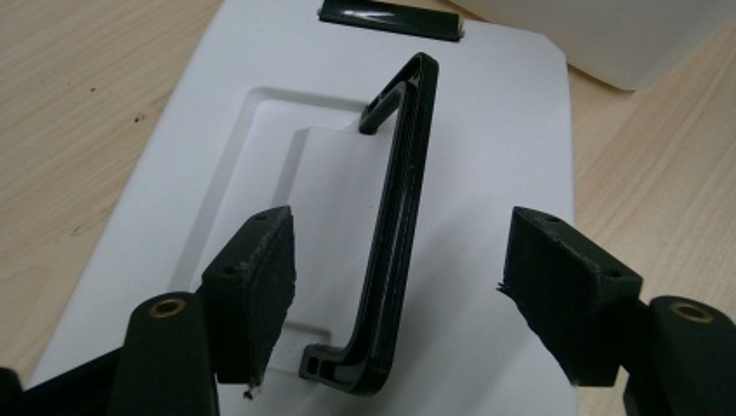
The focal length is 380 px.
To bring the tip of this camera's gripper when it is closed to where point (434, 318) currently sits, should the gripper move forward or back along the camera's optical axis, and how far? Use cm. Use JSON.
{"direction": "forward", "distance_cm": 2.5}

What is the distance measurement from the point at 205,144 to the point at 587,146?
0.601 ft

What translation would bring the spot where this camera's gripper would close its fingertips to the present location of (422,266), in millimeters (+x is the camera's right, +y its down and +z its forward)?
(11, 15, 32)

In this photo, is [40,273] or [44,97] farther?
[44,97]

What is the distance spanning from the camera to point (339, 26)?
185mm

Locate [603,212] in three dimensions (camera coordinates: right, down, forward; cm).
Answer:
(11.1, 0.2, 17.6)

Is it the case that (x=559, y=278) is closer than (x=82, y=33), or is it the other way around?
(x=559, y=278)

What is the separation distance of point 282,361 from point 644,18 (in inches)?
8.07

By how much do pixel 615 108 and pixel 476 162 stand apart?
9.9cm

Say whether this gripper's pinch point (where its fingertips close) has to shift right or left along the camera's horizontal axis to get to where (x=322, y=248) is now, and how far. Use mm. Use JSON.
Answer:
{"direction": "left", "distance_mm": 27}

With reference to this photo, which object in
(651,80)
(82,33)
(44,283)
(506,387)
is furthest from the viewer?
(82,33)

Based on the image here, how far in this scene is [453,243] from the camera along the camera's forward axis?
149 millimetres

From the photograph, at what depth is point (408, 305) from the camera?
0.14 meters

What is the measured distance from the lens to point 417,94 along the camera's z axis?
11.8 cm

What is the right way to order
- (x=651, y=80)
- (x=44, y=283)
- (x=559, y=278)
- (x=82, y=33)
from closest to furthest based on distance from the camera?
(x=559, y=278), (x=44, y=283), (x=651, y=80), (x=82, y=33)

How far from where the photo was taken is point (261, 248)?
0.08 m

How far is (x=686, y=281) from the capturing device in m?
0.16

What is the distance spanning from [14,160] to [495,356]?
23.7 cm

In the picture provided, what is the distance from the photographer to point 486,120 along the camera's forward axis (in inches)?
6.64

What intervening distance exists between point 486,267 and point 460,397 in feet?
0.16

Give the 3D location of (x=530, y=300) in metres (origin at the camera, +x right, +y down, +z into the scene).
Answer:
(0.039, 0.022, 0.090)

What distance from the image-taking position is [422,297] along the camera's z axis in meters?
0.14

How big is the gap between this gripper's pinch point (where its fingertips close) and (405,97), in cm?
4.4

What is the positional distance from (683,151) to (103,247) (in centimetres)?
26.9

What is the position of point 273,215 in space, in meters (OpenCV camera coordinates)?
(-0.023, 0.002, 0.092)

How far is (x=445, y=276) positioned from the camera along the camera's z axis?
144mm

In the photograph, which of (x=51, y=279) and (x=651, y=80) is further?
(x=651, y=80)
